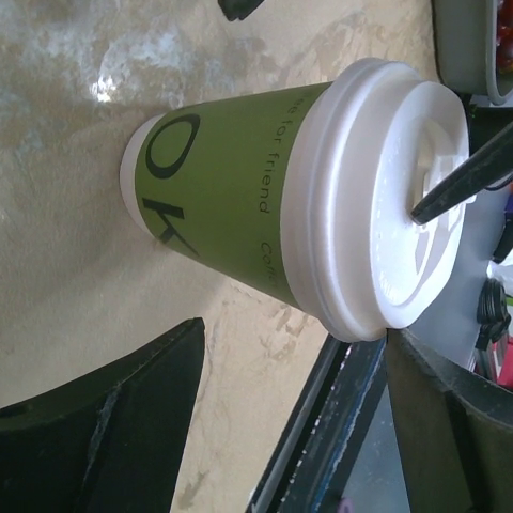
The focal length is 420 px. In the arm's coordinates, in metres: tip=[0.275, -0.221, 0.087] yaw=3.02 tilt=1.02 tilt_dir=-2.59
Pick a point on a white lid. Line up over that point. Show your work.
White lid: at (383, 136)
Where the gripper would land: (155, 279)
Offset right in the image ≈ -0.005 m, after correcting for the viewing angle (in raw pixels, the point is right of the landing spot)
Offset up in the image ≈ 0.066 m
Image right, in the arm's axes = (cos(yaw), sin(yaw)) = (cos(3.02), sin(3.02)) = (-0.993, 0.121)
Image up, in the arm's axes = (-sin(yaw), cos(yaw)) = (-0.121, -0.993)
Move = offset right * image right + offset up * image up = -0.005 * (-0.993, 0.121) + 0.066 * (-0.121, -0.993) = (-0.003, -0.066) m
Goal = tip + move = (0.275, -0.221) + (-0.003, -0.066) = (0.272, -0.287) m
Length of the move = sqrt((-0.003)^2 + (-0.066)^2) = 0.066 m
Lined up before the move (within 0.02 m)? 0.066 >= 0.02, so no
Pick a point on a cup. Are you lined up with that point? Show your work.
Cup: at (288, 189)
Where the gripper would land: (155, 279)
Offset right in the image ≈ -0.019 m, after correcting for the viewing angle (in raw pixels, the point is right of the landing spot)
Offset up in the image ≈ 0.052 m
Image right, in the arm's axes = (cos(yaw), sin(yaw)) = (cos(3.02), sin(3.02)) = (-0.993, 0.121)
Image up, in the arm's axes = (-sin(yaw), cos(yaw)) = (-0.121, -0.993)
Move = offset right * image right + offset up * image up = -0.019 * (-0.993, 0.121) + 0.052 * (-0.121, -0.993) = (0.013, -0.054) m
Goal = tip + move = (0.275, -0.221) + (0.013, -0.054) = (0.288, -0.275) m
Length of the move = sqrt(0.013^2 + (-0.054)^2) = 0.056 m
Lined up (within 0.02 m)? 0.056 >= 0.02, so no
